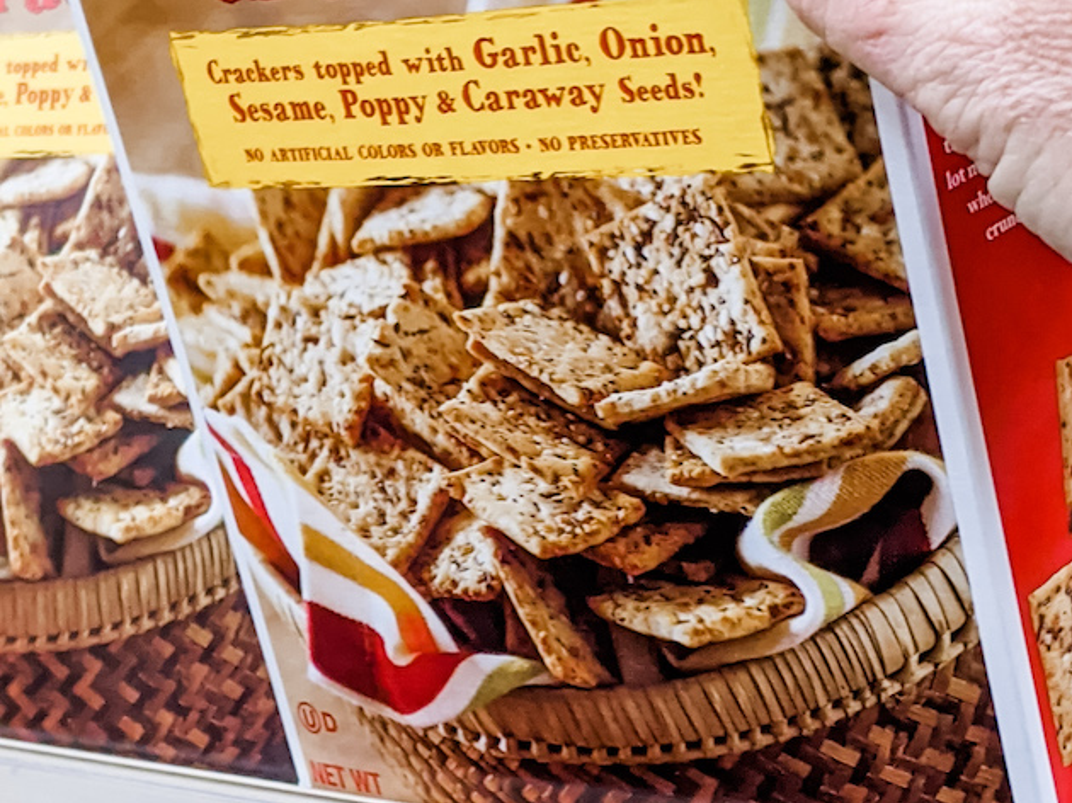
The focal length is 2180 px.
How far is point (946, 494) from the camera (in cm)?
35.8
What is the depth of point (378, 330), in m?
0.383
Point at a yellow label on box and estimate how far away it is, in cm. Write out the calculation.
Pixel: (482, 96)
Opposite edges: (193, 106), (759, 84)
Size in pixels = sqrt((759 - 193)^2 + (106 - 84)^2) = 566 px
Physical size: about 9.4 cm
Depth = focal length * physical size / size in pixels = 2180 * 9.4 / 566 = 36.2 cm
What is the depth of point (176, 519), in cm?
43.3
